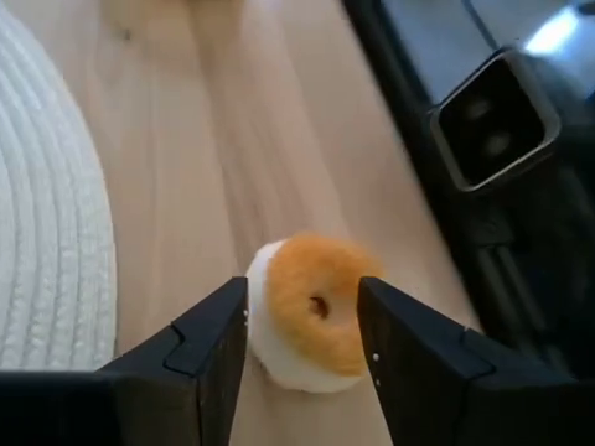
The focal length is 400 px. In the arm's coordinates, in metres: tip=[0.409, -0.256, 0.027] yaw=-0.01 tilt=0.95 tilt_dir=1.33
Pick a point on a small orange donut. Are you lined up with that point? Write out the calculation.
Small orange donut: at (317, 266)
Where the gripper would land if lowered vertically: (298, 301)
Error right in the picture: about 0.006 m
Error up in the picture: about 0.011 m
Picture right, in the arm's axes = (cos(yaw), sin(yaw)) = (cos(-0.01), sin(-0.01)) = (1.000, -0.010)
Picture up, in the arm's axes = (-sin(yaw), cos(yaw)) = (0.010, 1.000)
Move = error right * picture right + error up * picture up = 0.006 * (1.000, -0.010) + 0.011 * (0.010, 1.000) = (0.006, 0.011) m
Goal = tip + move = (0.409, -0.256) + (0.006, 0.011) = (0.415, -0.245) m
Distance to move = sqrt(0.006^2 + 0.011^2) = 0.013 m
Lined up (within 0.02 m)? 0.013 < 0.02, so yes
